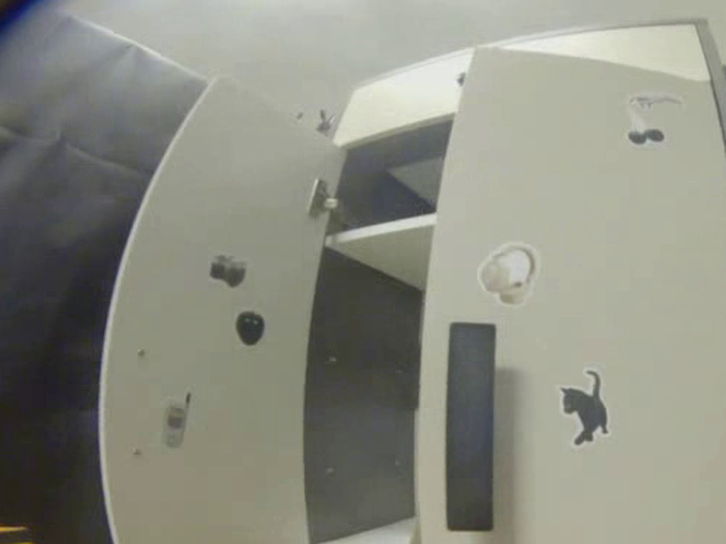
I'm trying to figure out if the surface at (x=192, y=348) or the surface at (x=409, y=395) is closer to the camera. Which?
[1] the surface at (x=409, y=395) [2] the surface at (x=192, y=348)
2
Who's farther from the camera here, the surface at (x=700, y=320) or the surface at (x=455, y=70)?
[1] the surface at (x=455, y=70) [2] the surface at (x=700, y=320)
1
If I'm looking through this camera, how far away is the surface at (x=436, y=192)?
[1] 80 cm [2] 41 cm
1
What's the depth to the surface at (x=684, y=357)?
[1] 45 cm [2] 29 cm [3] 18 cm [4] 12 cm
2
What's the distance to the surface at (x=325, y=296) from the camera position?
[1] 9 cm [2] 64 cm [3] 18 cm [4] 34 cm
2
